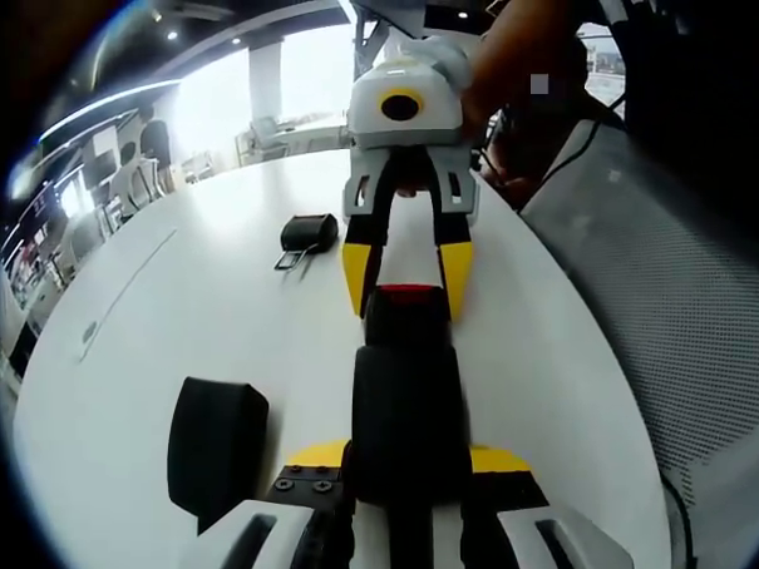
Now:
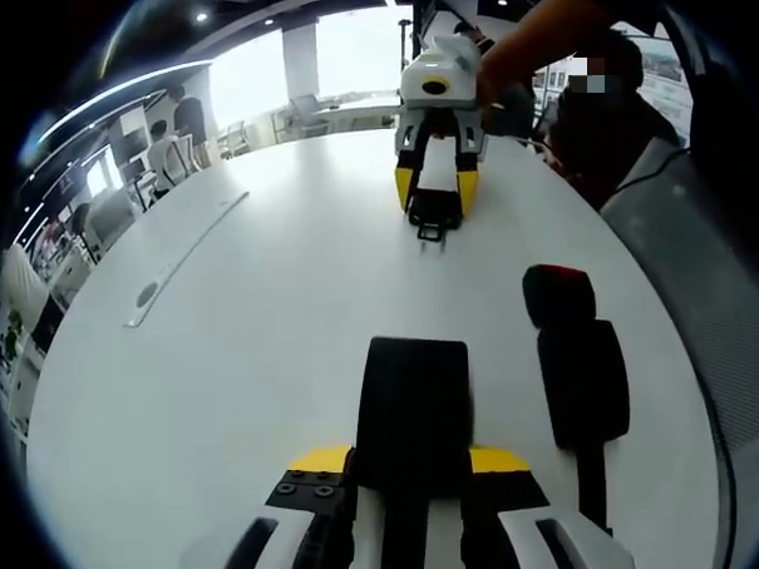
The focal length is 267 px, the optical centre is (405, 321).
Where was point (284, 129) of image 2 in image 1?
[247, 152]
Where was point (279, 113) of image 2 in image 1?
[243, 135]
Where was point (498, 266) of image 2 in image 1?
hidden
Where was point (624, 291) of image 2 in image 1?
[528, 295]
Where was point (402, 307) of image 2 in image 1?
[248, 334]
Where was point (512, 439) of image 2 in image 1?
hidden
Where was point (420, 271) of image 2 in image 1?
[277, 296]
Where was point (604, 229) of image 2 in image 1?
[520, 229]
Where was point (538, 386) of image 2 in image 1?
hidden
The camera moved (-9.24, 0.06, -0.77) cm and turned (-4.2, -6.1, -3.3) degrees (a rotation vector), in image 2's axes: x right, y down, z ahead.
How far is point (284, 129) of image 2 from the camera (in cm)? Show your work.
Same point in image 1: (247, 152)
Lens distortion: too large to triangulate
Depth ≈ 301.7 cm
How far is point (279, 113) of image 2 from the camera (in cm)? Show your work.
Same point in image 1: (243, 135)
Lens distortion: too large to triangulate
Depth ≈ 280.7 cm
